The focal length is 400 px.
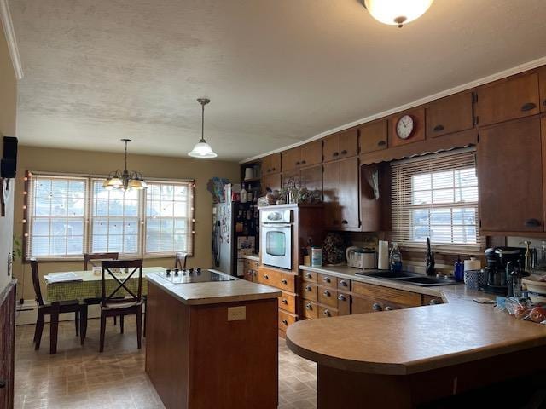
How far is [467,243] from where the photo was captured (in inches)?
136

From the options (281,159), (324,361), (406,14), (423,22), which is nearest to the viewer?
(324,361)

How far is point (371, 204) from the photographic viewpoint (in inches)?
166

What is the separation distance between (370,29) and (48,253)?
534cm

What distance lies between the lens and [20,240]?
5418 millimetres

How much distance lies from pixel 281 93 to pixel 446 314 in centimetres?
211

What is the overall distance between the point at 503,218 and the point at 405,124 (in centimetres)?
124

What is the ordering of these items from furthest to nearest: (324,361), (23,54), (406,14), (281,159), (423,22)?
(281,159) → (23,54) → (423,22) → (406,14) → (324,361)

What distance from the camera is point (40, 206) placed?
5.65 m

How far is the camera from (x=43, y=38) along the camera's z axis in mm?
2332

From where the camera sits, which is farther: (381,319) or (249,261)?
(249,261)

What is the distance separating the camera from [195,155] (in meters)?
3.47

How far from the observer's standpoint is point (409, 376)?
1440mm

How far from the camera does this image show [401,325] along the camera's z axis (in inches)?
70.7

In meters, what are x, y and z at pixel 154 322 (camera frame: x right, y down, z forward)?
(-0.96, 0.96, 3.28)

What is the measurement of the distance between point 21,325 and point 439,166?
17.9 ft

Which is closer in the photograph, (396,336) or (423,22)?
(396,336)

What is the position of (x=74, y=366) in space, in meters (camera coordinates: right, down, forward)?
(-1.85, 1.51, 3.74)

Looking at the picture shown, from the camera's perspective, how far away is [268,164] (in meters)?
6.05

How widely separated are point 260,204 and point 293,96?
2278 mm

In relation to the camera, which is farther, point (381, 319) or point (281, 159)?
point (281, 159)

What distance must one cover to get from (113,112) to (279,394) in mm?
2974

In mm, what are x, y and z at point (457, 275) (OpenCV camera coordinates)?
(1538, 593, 3344)
